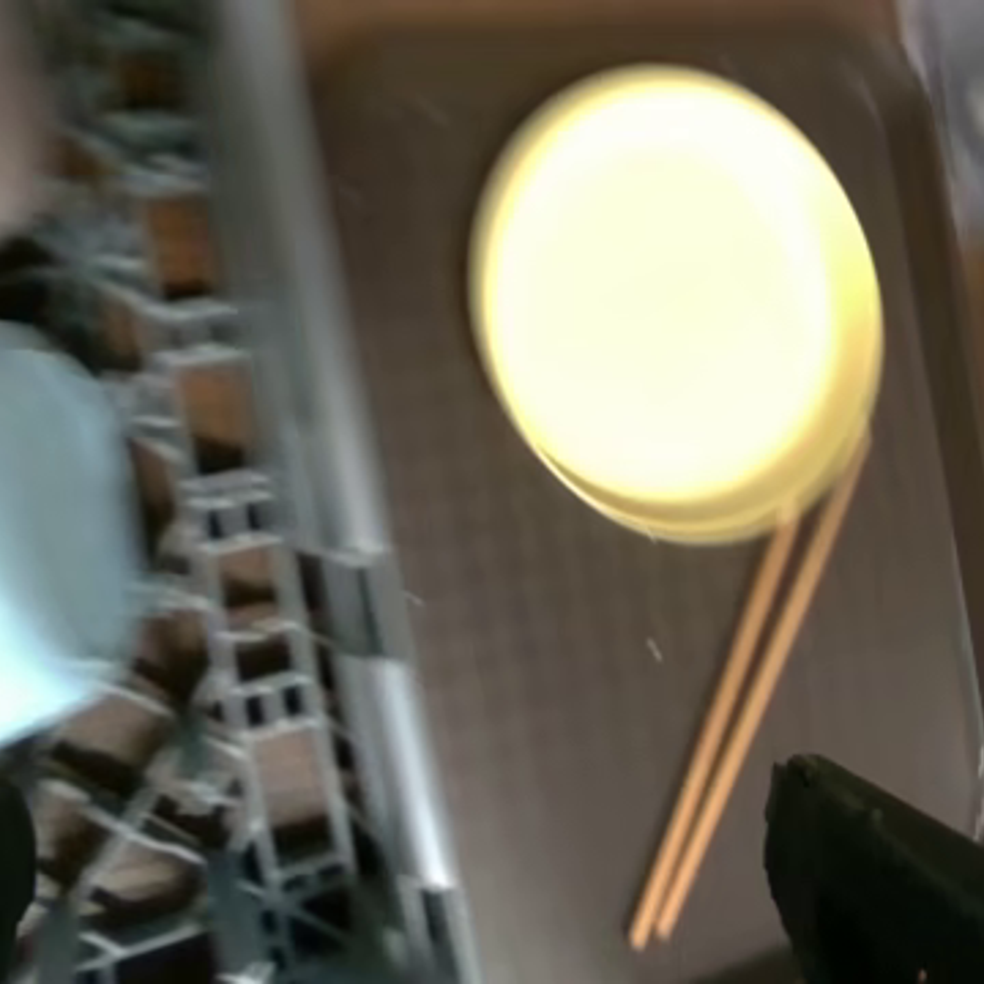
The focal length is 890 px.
By how much should the gripper move forward to bring its tips level with the yellow plate seen at (676, 296)? Reply in plain English.
I'd say 30.6 cm.

Does the yellow plate seen at (676, 296) lie on the left-hand or right-hand side of the gripper? Reply in plain English.
Right!

